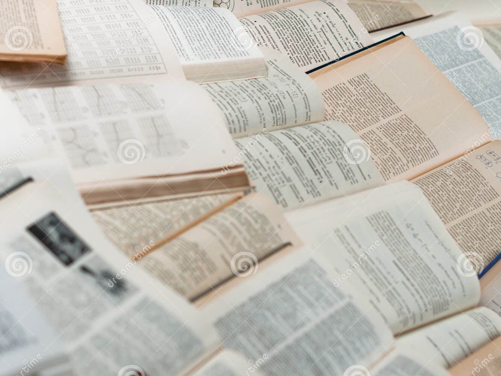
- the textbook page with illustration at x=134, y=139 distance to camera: 66.7 centimeters
